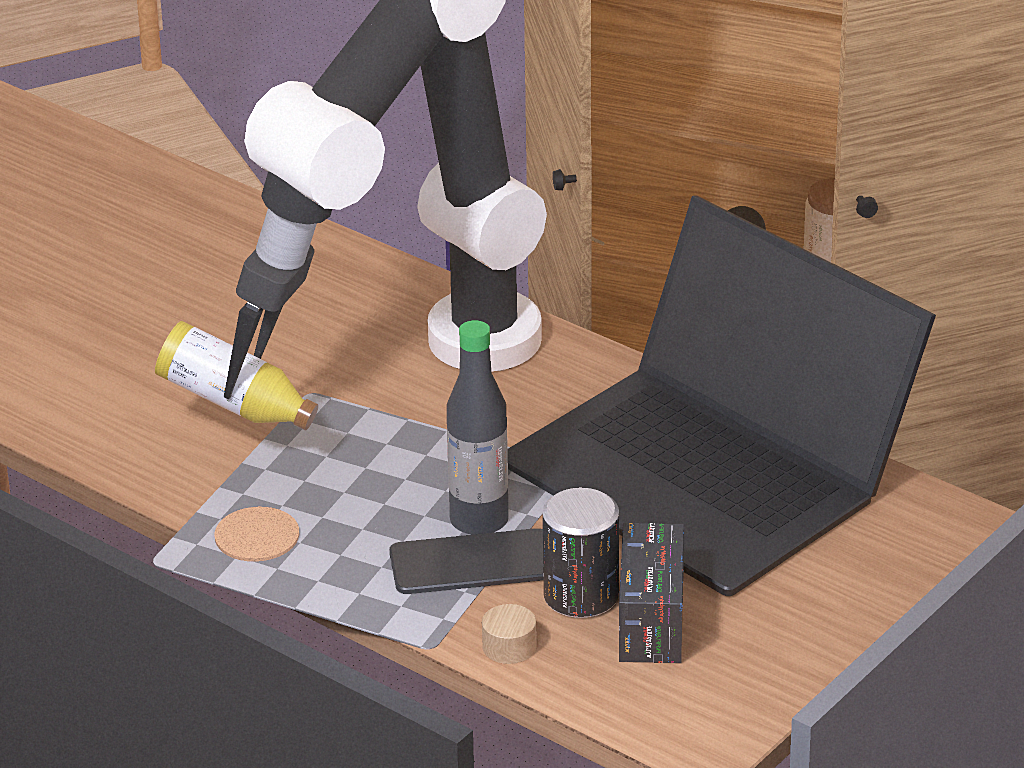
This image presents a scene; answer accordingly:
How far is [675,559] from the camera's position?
3350 millimetres

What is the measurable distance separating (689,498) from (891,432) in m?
0.21

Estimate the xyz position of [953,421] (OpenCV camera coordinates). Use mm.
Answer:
(585, 50, 4603)

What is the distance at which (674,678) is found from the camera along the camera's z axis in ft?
10.89

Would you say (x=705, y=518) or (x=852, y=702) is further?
(x=705, y=518)

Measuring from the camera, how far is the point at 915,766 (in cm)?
324.8

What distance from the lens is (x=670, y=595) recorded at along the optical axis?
10.843ft

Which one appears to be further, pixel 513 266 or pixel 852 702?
pixel 513 266

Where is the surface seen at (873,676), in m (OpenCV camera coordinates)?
(0.322, 0.261, 3.098)

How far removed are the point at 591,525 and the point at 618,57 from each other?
163.1cm

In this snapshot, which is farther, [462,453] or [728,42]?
[728,42]

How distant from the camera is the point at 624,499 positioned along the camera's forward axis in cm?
353.0

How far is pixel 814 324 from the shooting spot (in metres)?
3.56

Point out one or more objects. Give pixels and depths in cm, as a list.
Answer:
- can (580, 552): 334.4 cm
- phone (467, 561): 345.6 cm

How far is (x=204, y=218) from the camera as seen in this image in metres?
4.00

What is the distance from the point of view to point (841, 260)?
4383 millimetres

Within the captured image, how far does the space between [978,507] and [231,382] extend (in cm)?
76.9

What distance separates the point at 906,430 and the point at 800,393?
102.7 centimetres
